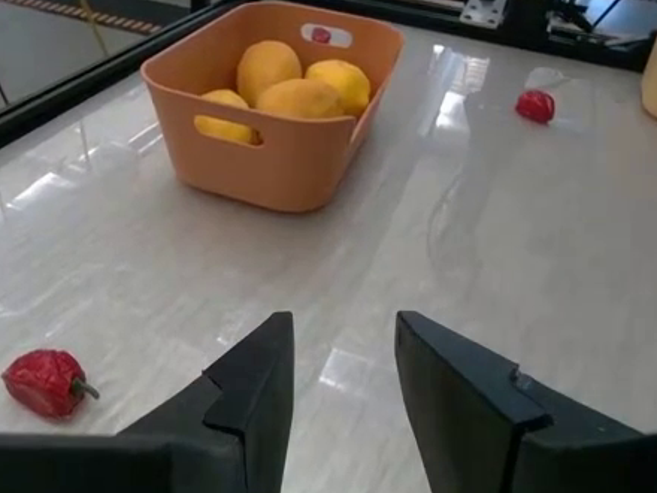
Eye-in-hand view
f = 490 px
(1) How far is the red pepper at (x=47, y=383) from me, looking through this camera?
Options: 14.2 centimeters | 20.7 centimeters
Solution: 20.7 centimeters
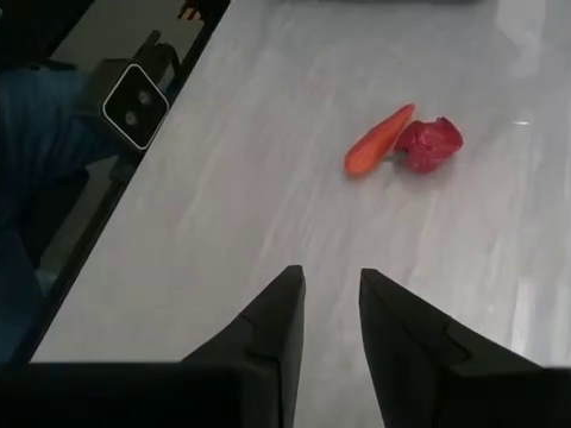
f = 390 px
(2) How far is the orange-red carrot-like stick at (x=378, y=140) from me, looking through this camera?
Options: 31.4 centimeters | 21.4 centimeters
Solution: 21.4 centimeters
